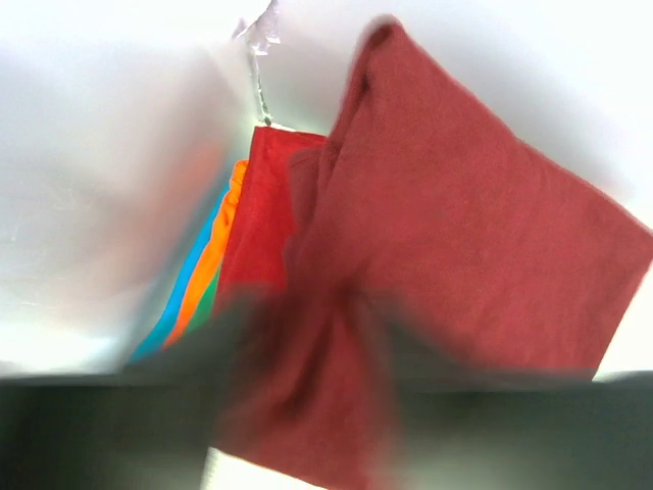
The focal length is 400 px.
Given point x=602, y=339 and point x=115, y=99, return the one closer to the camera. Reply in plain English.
Looking at point x=602, y=339 and point x=115, y=99, the camera sits closer to point x=115, y=99.
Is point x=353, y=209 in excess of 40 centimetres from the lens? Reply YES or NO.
NO
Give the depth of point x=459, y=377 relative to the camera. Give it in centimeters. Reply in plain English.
Seen from the camera, point x=459, y=377 lies at a depth of 6.9 centimetres.
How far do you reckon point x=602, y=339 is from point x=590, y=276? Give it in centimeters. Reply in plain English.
The distance from point x=602, y=339 to point x=590, y=276 is 4.4 centimetres.
